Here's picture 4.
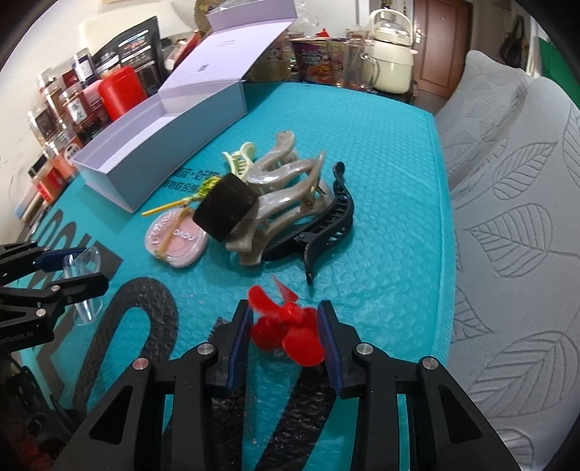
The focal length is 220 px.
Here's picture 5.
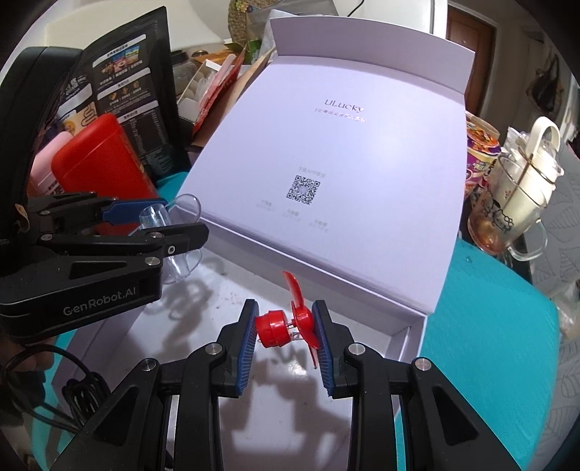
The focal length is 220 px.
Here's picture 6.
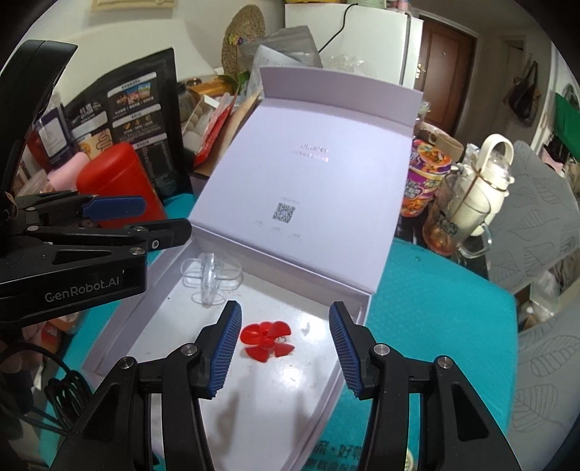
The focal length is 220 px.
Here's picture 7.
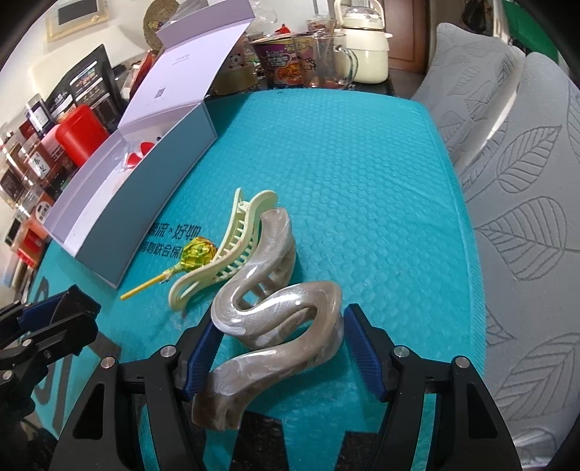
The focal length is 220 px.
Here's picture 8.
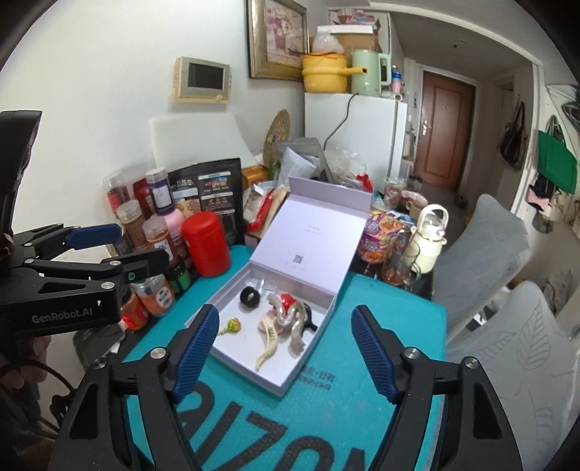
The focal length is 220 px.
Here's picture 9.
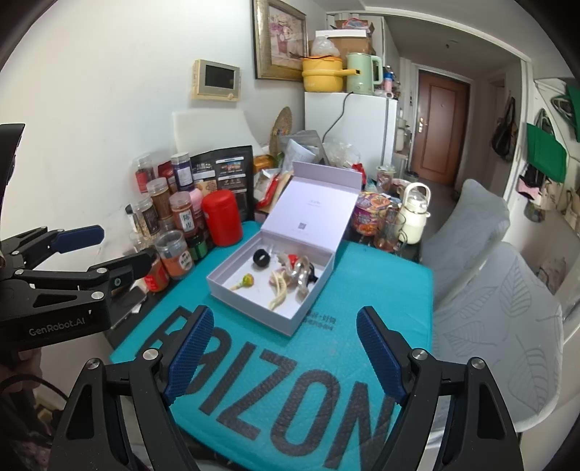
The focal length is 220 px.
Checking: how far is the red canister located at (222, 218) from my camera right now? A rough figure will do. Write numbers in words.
Sixty-one centimetres.
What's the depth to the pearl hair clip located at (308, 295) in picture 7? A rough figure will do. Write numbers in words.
Nine centimetres.
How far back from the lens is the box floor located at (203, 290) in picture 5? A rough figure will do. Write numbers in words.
Nineteen centimetres.
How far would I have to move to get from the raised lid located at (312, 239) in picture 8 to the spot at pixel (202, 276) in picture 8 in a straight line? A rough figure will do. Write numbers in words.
Thirty-one centimetres.
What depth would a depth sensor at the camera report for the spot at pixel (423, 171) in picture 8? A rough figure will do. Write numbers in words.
Three hundred fourteen centimetres.
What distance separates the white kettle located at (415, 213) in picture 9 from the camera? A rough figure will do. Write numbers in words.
Fifty-eight centimetres.
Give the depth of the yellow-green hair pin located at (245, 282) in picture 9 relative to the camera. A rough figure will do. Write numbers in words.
Fifty-two centimetres.
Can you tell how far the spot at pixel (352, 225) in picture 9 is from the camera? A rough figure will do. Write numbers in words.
Seventy-one centimetres.
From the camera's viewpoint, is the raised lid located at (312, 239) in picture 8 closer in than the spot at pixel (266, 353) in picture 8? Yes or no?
No.
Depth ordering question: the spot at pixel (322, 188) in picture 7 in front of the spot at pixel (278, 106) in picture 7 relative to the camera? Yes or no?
Yes.
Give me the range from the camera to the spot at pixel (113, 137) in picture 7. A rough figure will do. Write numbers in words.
Twenty-eight centimetres.
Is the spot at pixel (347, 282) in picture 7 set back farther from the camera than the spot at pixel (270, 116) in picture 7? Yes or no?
No.
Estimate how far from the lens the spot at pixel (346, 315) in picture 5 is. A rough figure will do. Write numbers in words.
Seventeen centimetres.
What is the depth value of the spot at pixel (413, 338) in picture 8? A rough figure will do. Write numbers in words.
Thirty-nine centimetres.
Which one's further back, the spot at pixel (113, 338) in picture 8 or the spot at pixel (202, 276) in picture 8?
The spot at pixel (202, 276) in picture 8.
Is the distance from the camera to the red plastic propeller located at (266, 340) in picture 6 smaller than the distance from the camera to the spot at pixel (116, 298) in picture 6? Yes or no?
No.
